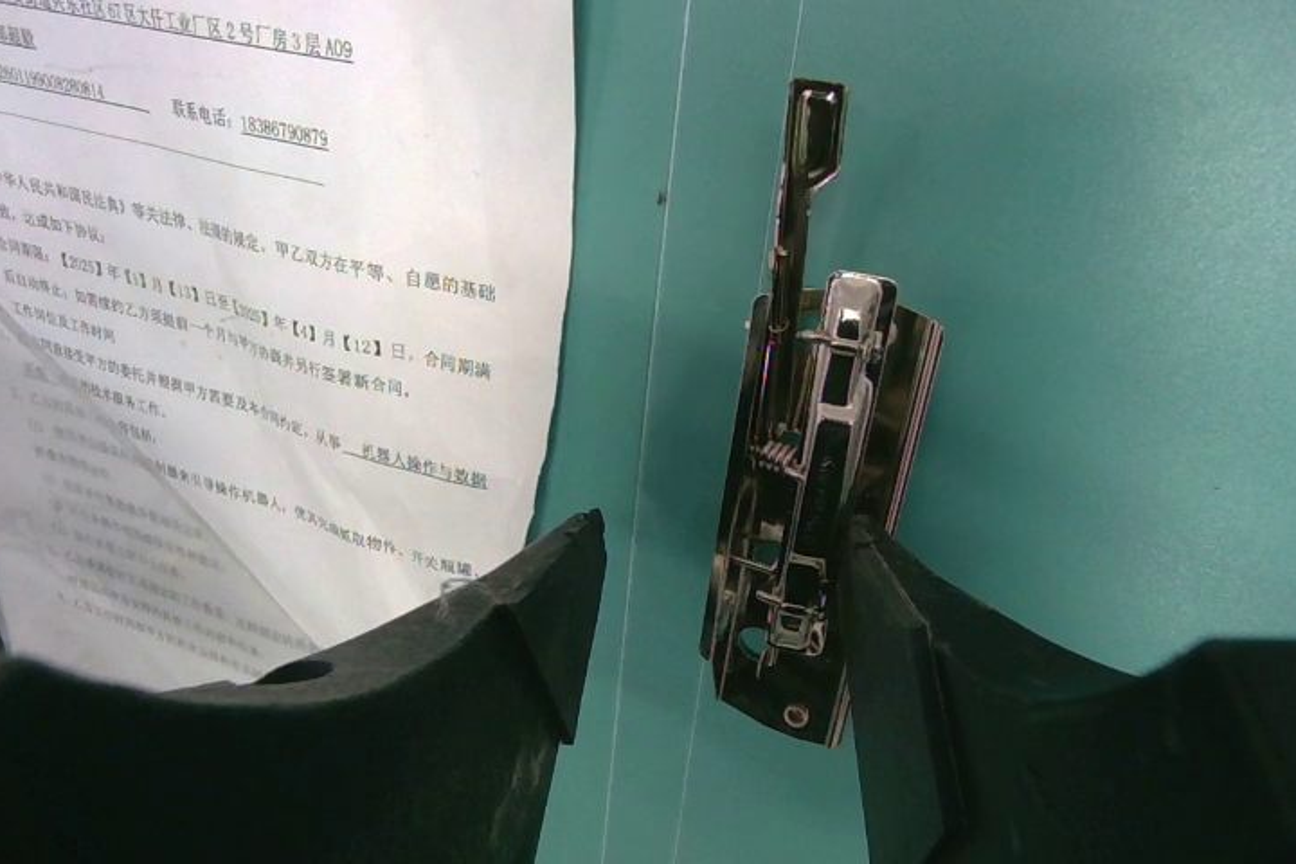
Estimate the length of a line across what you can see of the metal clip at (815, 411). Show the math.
Real size: about 3.3 cm
Endpoints: (739, 398), (920, 430)
Size in the image = sqrt((920 - 739)^2 + (430 - 398)^2) = 184 px
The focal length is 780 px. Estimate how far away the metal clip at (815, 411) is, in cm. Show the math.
Depth = focal length * real size / size in the image = 780 * 3.3 / 184 = 14.0 cm
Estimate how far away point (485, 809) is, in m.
0.082
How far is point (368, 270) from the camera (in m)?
0.174
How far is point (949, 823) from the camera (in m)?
0.068
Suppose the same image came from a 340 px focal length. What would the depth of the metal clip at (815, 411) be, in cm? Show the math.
Depth = focal length * real size / size in the image = 340 * 3.3 / 184 = 6.1 cm
